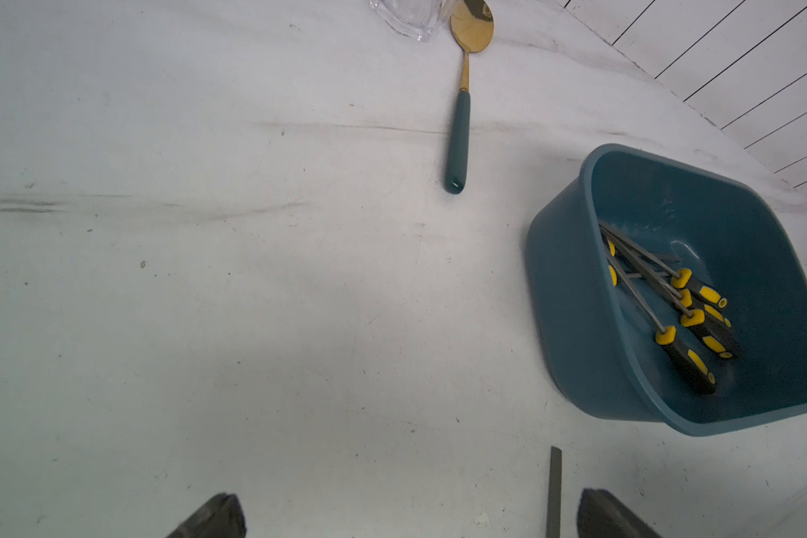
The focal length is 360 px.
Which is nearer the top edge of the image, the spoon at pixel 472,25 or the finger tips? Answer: The spoon at pixel 472,25.
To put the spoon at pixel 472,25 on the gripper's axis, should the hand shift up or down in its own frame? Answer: Up.
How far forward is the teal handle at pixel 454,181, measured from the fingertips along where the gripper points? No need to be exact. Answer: 18cm.
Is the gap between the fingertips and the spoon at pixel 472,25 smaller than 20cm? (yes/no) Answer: No.
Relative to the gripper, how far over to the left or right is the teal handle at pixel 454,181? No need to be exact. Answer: Right 4cm.
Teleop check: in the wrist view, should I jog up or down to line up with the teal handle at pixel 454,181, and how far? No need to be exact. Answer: Up 5cm.
